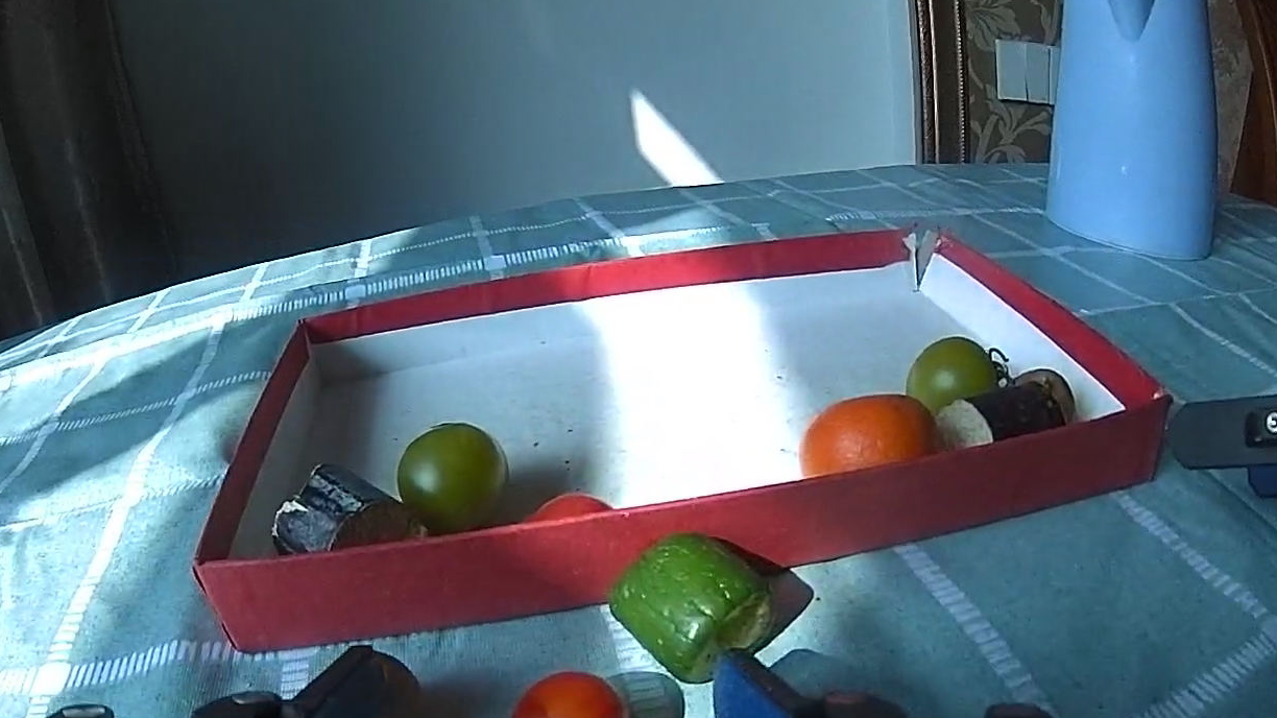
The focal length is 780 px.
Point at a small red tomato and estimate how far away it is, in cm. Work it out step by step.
Pixel: (569, 506)
Edge pixels: (531, 513), (602, 500)
Size in pixels = sqrt((602 - 531)^2 + (513 - 500)^2) = 72 px
Real size: about 1.9 cm
Depth = focal length * real size / size in pixels = 780 * 1.9 / 72 = 20.6 cm
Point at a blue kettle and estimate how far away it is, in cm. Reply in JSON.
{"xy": [1132, 104], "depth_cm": 38.4}
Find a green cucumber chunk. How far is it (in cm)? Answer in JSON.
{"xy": [689, 607], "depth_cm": 17.2}
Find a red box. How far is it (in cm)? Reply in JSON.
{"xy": [470, 584], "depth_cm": 19.6}
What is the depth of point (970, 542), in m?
0.209
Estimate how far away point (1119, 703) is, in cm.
14.8
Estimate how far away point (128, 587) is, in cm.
24.1
